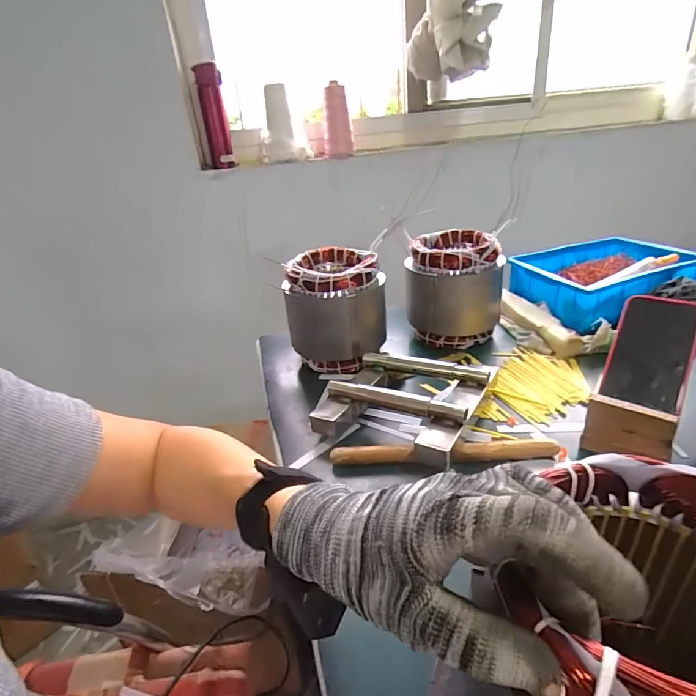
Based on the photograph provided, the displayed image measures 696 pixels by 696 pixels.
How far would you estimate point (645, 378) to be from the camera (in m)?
0.59

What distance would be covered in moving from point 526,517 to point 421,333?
22.63 inches

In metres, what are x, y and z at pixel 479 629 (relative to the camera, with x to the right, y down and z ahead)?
(0.051, 0.109, 0.167)

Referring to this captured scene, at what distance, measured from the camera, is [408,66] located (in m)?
1.04

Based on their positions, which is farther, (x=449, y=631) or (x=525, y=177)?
(x=525, y=177)

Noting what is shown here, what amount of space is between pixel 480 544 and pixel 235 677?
1.739 ft

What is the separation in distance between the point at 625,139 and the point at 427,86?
684 millimetres

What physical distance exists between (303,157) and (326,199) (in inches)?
4.50

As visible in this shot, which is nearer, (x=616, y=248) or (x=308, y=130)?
(x=616, y=248)

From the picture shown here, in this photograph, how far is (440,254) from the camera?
2.116ft

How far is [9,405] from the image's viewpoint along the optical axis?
9.99 inches

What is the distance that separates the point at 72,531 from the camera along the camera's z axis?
1.30 metres

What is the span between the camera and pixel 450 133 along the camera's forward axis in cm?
120.4

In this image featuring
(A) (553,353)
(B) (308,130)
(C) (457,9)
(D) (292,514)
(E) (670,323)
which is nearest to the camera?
(D) (292,514)

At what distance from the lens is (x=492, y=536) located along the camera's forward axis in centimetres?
15.7

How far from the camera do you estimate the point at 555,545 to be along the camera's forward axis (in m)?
0.15

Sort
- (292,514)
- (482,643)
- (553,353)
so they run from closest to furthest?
1. (482,643)
2. (292,514)
3. (553,353)

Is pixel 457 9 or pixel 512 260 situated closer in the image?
pixel 512 260

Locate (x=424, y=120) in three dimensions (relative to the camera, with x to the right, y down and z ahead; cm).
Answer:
(21.2, -62.6, 118.2)

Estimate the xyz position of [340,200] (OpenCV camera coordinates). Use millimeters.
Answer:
(-19, -372, 1085)

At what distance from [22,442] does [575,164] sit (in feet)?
5.29

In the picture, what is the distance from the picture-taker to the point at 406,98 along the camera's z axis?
115.0cm

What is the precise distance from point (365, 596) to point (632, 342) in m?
0.56
